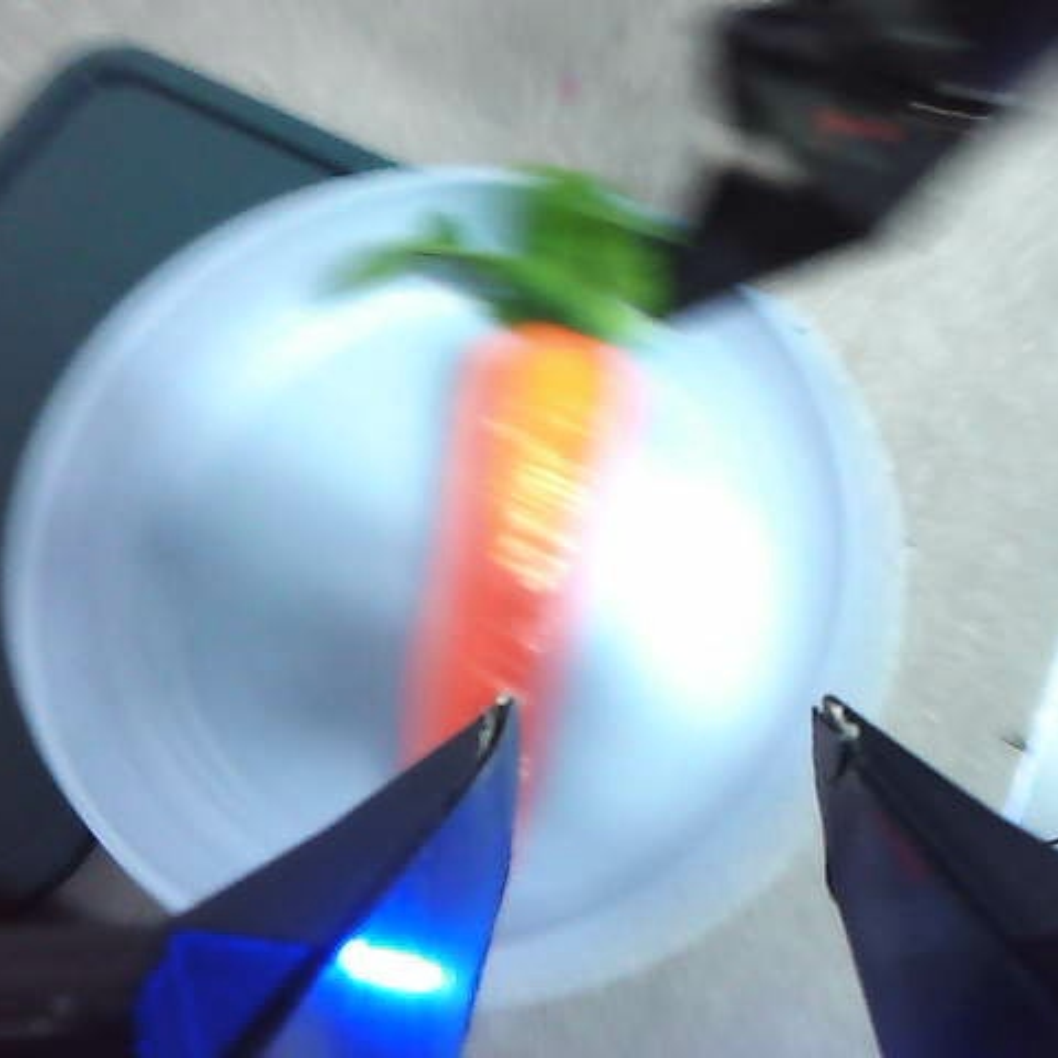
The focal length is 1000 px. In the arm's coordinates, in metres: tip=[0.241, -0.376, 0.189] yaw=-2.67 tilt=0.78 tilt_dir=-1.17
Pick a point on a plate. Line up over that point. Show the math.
Plate: at (170, 441)
Where the gripper would land: (627, 860)
Error right in the image ≈ -0.133 m
Error up in the image ≈ 0.109 m
Image right, in the arm's axes = (cos(yaw), sin(yaw)) = (cos(-2.67), sin(-2.67)) = (-0.891, -0.454)
Image up, in the arm's axes = (-sin(yaw), cos(yaw)) = (0.454, -0.891)
Move = error right * image right + error up * image up = -0.133 * (-0.891, -0.454) + 0.109 * (0.454, -0.891) = (0.168, -0.037) m
Goal = tip + move = (0.241, -0.376) + (0.168, -0.037) = (0.409, -0.413) m
Length of the move = sqrt(0.168^2 + (-0.037)^2) = 0.172 m
Lined up already (within 0.02 m)? 0.172 >= 0.02, so no
